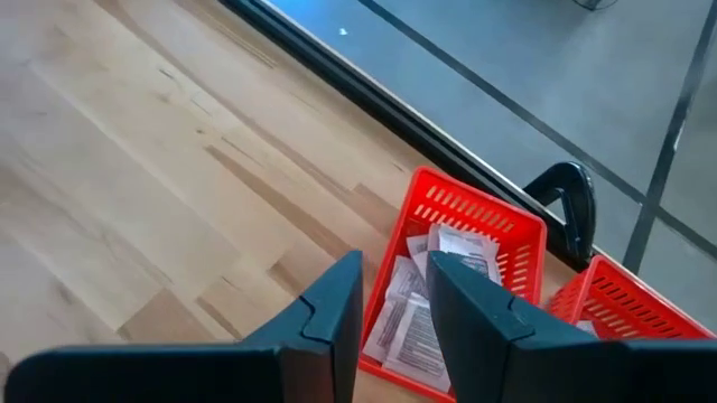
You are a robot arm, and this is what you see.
The depth at the spot at (x=546, y=36) is 82.4in.
Seen from the camera, the spot at (x=463, y=365) lies at a depth of 3.0in.
The z-distance from the camera to the spot at (x=18, y=188) is 10.1in.
The direct distance between the spot at (x=407, y=373) and the spot at (x=18, y=188) works out to 12.2in.
In terms of distance to the camera, between the spot at (x=337, y=217) and the spot at (x=163, y=378) the larger belongs to the spot at (x=337, y=217).
The spot at (x=399, y=242) is more remote from the camera than the spot at (x=407, y=373) by 1.8in.
